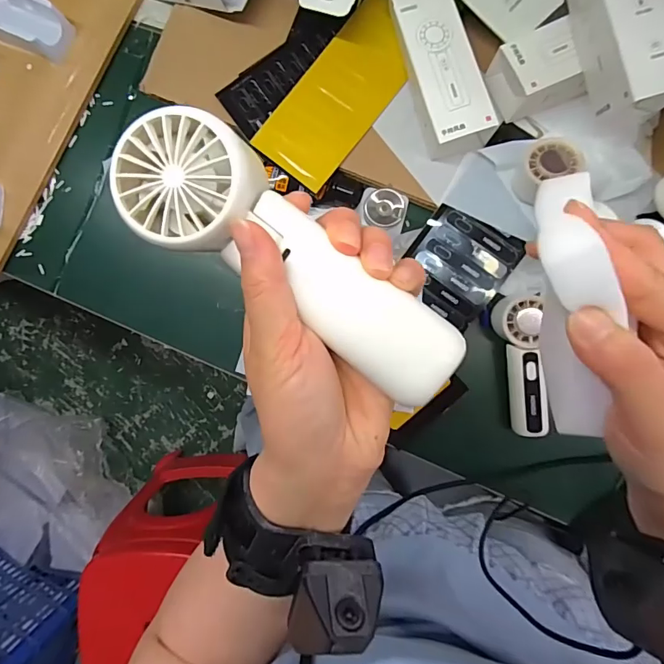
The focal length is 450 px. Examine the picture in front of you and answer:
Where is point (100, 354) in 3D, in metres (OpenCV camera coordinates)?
(-0.701, 0.060, 1.291)

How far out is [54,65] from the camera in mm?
554

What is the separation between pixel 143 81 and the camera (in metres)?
0.552

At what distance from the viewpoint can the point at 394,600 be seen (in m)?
0.377

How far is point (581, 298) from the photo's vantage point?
0.567ft

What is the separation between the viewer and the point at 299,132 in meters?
0.525

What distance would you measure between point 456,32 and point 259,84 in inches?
9.27

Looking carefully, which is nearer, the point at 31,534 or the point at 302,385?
the point at 302,385

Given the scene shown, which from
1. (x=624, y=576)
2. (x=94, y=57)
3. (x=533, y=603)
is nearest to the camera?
(x=624, y=576)

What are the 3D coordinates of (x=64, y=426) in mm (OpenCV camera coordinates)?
(-733, 250, 1181)

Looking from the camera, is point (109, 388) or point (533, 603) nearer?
point (533, 603)

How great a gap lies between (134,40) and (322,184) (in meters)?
0.357

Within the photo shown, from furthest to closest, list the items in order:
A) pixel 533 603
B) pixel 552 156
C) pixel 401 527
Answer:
1. pixel 552 156
2. pixel 401 527
3. pixel 533 603

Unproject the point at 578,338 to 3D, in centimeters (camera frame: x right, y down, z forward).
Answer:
(9.3, 0.0, 18.4)

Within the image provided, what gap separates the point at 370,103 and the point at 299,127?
0.093 m

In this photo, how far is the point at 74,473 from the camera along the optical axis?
116.6cm

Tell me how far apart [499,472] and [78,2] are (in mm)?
841

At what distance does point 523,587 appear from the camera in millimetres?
420

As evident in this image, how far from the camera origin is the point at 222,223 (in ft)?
0.529

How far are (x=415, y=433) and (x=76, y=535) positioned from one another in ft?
3.766

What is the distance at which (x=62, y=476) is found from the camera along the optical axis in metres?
1.172

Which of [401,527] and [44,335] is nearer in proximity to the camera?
[401,527]

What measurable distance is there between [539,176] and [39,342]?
1.409 metres
